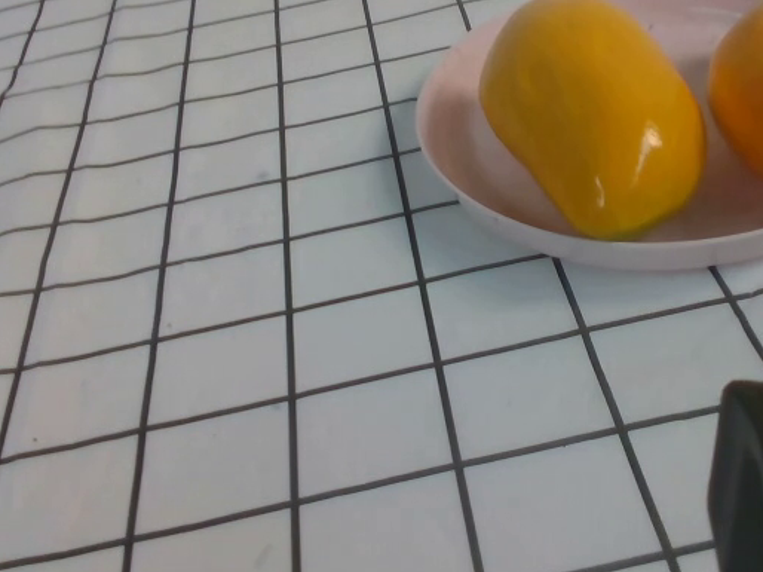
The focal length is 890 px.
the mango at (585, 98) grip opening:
6 centimeters
